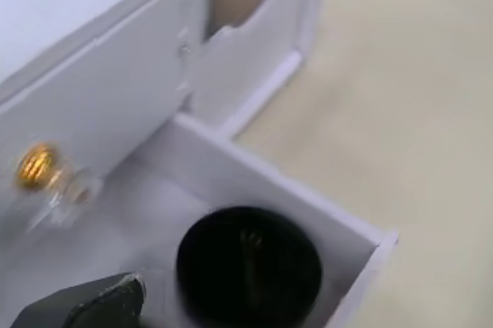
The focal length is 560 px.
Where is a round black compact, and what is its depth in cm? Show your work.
Location: (223, 286)
Edges: (176, 276), (321, 276)
Size in pixels = 321 − 176 = 145 px
Actual size ≈ 5.1 cm
Depth = focal length × actual size / size in pixels = 560 × 5.1 / 145 = 19.7 cm
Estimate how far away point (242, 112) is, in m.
0.29
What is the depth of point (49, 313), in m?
0.07
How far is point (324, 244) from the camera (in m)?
0.22
